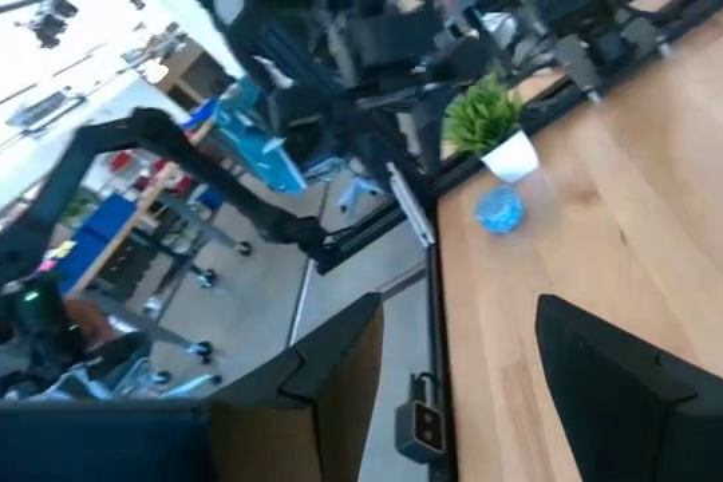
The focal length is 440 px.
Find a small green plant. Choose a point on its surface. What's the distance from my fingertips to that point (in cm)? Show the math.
Where the fingertips would meet: pixel (465, 311), depth ≈ 10.9 cm
Small green plant: pixel (484, 114), depth ≈ 57.4 cm
Forward = object depth - fingertip depth = 57.4 - 10.9 = 46.5 cm
Right of the fingertips ≈ 6.9 cm
Down from the fingertips ≈ -18.1 cm
Total distance = √(forward² + right² + down²) = √(46.5² + 6.9² + (-18.1)²) = 50.4 cm
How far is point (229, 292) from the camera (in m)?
3.902
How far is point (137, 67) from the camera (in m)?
4.347
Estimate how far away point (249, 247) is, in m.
4.245
